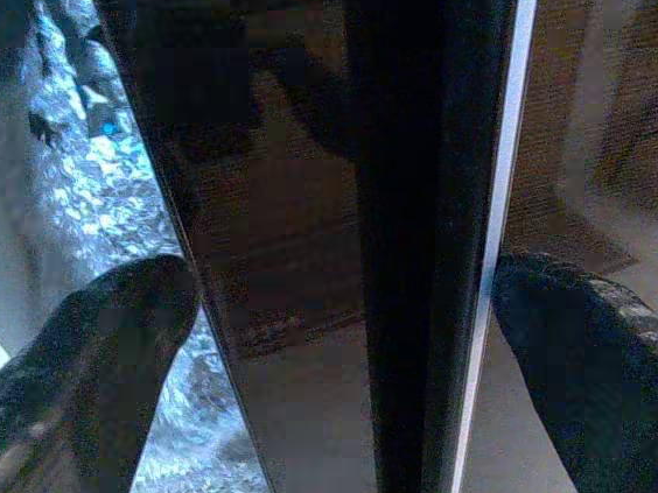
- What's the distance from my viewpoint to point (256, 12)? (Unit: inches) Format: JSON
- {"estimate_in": 3.1}
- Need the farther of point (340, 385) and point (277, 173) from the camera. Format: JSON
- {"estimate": "point (340, 385)"}
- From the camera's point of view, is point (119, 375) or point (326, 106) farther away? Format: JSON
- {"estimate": "point (326, 106)"}
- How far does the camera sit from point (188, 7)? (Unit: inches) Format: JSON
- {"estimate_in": 3.0}
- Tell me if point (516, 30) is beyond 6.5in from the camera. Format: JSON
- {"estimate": false}
